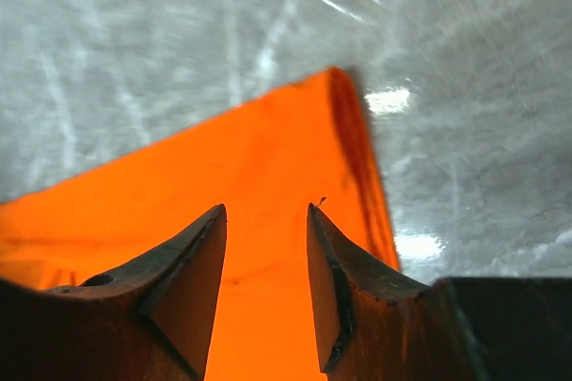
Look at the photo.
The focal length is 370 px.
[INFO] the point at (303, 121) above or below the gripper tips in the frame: above
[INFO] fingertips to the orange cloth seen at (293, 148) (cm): 8.5
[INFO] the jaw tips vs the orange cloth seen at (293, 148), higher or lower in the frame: lower
